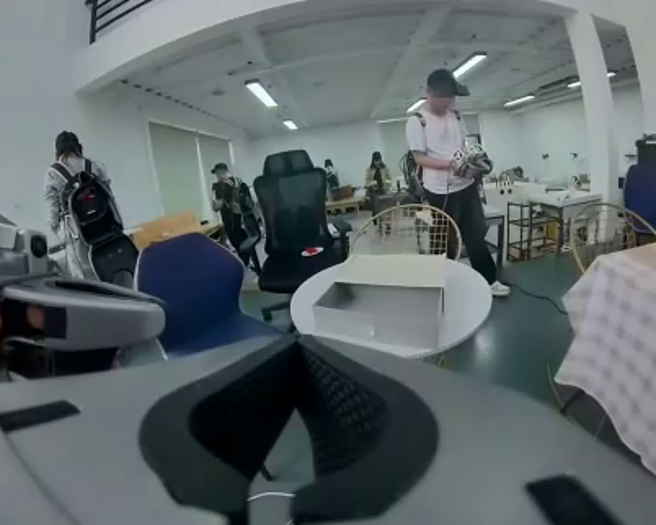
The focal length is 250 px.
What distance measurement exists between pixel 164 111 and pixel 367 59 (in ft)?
10.918

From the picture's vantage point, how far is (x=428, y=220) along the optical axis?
1.957 metres

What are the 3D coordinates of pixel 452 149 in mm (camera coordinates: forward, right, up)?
(1393, 820, 695)

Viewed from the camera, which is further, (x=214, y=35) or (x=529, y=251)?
(x=529, y=251)

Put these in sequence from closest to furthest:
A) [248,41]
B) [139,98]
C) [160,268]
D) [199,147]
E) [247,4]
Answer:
1. [160,268]
2. [247,4]
3. [248,41]
4. [139,98]
5. [199,147]

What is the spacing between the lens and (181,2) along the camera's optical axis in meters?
1.138

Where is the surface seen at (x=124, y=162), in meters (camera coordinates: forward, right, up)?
(2.322, -2.575, 1.184)

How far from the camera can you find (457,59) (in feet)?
9.671

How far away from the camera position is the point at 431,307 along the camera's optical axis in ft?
1.630

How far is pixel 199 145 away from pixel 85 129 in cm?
255.9

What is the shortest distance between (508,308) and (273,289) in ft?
5.026

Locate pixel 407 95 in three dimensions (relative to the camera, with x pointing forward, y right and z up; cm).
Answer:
(450.9, 183.3, 356.8)

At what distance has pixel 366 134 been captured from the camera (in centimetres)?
496.7

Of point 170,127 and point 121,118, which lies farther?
point 170,127

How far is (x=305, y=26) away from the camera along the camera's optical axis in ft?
6.197

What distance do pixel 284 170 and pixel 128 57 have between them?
196.6 centimetres

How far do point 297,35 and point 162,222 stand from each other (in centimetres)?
304.4

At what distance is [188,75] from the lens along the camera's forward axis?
7.835 feet

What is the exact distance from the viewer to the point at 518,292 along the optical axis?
5.363 ft

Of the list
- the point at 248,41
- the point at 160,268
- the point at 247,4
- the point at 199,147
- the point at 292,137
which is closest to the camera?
the point at 160,268

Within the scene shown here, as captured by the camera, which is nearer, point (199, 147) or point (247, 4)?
point (247, 4)

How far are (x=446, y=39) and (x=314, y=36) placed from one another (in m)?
1.866

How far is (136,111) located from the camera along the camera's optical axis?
233.8 centimetres
